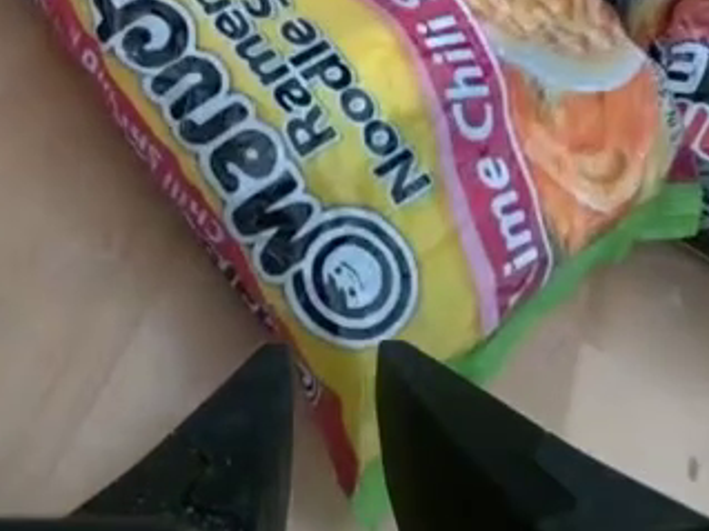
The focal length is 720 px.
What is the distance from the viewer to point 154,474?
0.209ft

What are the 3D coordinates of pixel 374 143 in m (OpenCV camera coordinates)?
(0.003, -0.020, 0.121)

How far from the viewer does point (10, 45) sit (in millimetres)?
133

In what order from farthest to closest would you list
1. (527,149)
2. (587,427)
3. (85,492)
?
(587,427)
(527,149)
(85,492)

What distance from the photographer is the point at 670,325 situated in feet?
0.64

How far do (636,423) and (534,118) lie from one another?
0.265 feet

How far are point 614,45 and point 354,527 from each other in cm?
10.8

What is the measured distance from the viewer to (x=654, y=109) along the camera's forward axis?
15.3 centimetres

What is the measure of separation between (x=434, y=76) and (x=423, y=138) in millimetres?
12

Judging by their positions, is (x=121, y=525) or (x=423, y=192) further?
(x=423, y=192)

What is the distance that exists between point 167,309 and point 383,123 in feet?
0.17

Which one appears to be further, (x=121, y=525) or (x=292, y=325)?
(x=292, y=325)

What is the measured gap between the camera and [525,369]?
0.17 metres

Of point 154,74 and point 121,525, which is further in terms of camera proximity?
point 154,74

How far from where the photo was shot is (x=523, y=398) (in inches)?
6.36

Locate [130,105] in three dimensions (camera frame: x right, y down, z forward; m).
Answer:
(-0.038, -0.027, 0.116)

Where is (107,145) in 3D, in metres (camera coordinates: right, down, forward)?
(-0.048, -0.023, 0.135)

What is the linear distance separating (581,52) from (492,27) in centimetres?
2.1

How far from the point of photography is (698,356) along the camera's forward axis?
196 millimetres

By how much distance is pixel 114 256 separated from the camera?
0.13 metres

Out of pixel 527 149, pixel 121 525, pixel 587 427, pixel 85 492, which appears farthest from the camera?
pixel 587 427

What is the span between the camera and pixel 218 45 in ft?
0.39
